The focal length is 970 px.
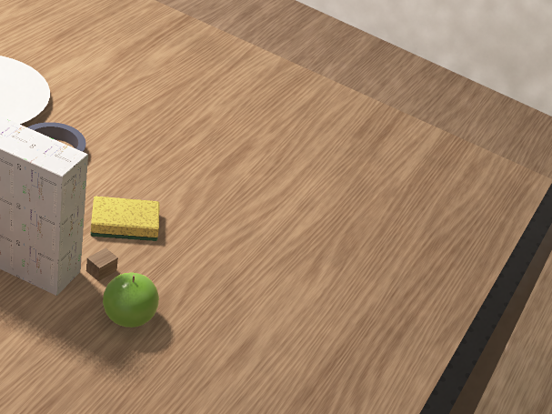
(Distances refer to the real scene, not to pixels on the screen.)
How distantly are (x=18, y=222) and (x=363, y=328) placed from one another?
469 millimetres

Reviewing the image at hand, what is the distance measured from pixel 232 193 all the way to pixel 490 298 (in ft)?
2.183

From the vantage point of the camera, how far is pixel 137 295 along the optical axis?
1200 mm

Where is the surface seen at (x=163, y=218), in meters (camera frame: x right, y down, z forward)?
(-0.163, 0.017, 1.408)

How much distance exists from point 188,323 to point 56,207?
9.07 inches

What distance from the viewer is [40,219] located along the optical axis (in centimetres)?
119.0

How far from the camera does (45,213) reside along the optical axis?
1179mm

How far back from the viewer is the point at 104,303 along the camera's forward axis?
1215 mm

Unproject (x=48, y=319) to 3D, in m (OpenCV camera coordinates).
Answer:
(-0.284, 0.141, 1.224)

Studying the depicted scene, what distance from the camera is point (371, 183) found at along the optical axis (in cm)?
156.1

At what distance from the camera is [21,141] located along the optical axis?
1.169m

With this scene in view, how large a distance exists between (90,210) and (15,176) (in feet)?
0.774

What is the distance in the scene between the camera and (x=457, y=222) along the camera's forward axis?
1522mm

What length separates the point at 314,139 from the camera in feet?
5.338

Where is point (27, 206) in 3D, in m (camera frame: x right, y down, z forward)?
(-0.301, -0.001, 1.186)

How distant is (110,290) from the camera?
120.7 centimetres
